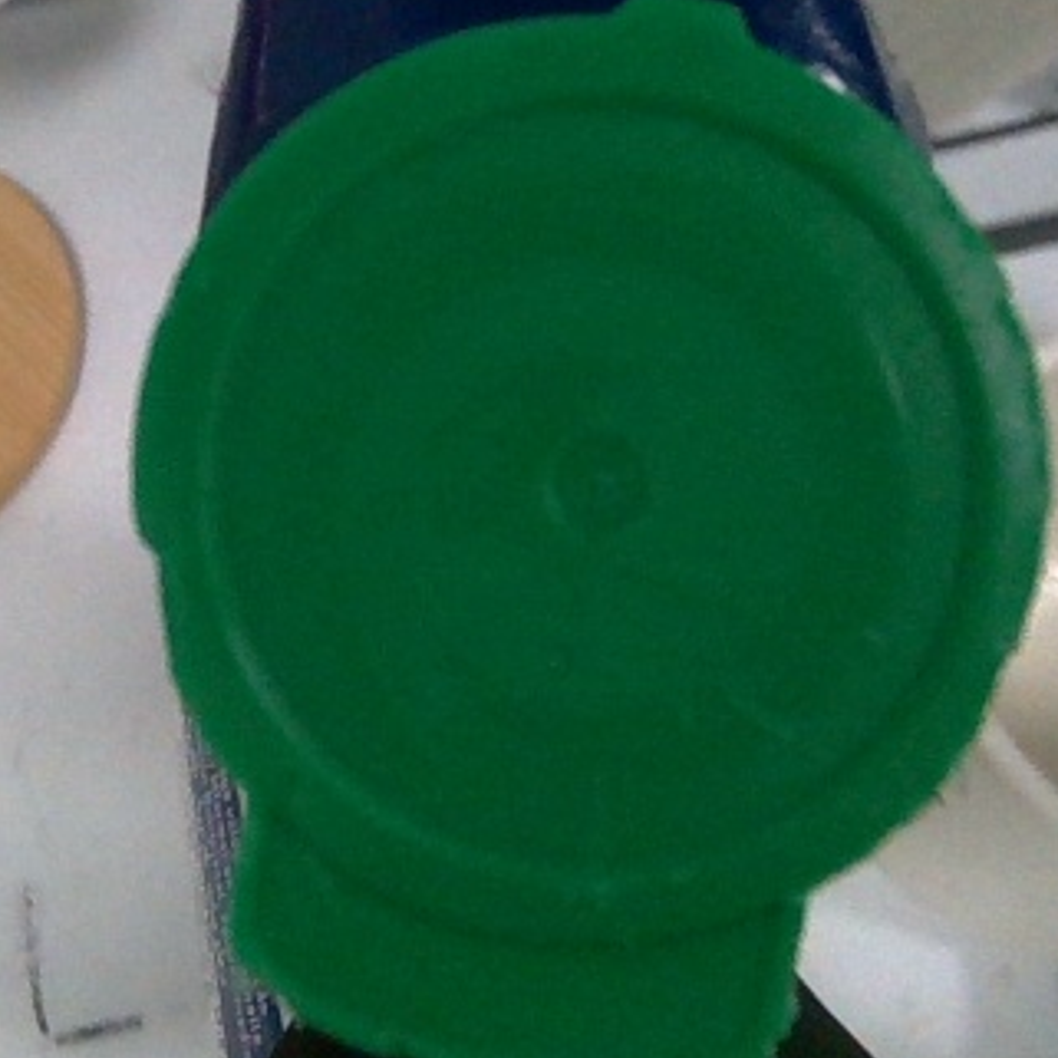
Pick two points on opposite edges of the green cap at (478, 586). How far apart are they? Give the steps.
Real size ≈ 3.7 cm
Edges: (174, 656), (1041, 458)
Apparent size = √((1041 − 174)² + (656 − 458)²) = 889 px
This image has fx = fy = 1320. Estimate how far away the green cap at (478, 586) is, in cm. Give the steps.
Depth = focal length × real size ÷ apparent size = 1320 × 3.7 ÷ 889 = 5.5 cm
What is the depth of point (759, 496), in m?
0.055
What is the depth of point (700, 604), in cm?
5.5
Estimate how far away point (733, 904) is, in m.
0.054
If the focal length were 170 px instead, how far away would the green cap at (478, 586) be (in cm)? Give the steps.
Depth = focal length × real size ÷ apparent size = 170 × 3.7 ÷ 889 = 0.7 cm
